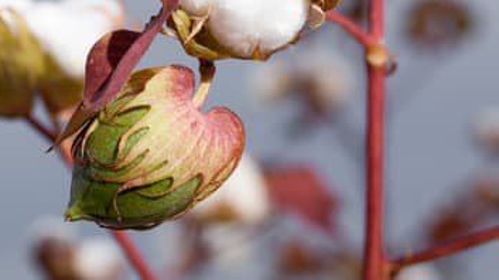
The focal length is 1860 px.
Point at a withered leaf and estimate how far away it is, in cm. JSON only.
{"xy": [119, 58], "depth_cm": 53.1}
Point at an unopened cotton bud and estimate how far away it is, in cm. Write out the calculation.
Pixel: (149, 150)
Endpoints: (65, 217), (225, 108)
Apparent size = sqrt((225 - 65)**2 + (217 - 108)**2) = 194 px
Actual size ~ 5.6 cm
Distance from the camera = focal length * actual size / apparent size = 1860 * 5.6 / 194 = 53.7 cm
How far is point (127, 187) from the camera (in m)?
0.538
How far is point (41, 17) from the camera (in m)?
0.760
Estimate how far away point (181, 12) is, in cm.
53.4
